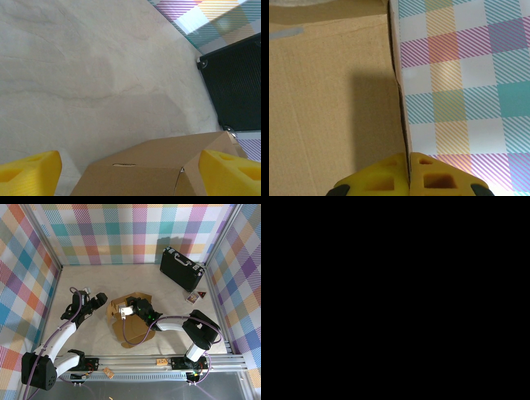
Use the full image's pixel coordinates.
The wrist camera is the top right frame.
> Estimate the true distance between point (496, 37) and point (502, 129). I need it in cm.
approx. 25.2 cm
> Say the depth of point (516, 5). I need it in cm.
approx. 51.1 cm
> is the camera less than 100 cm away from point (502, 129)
yes
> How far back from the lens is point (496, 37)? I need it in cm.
approx. 51.9 cm
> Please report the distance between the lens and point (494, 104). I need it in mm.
approx. 496 mm
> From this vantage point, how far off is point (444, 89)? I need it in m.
approx. 0.547 m
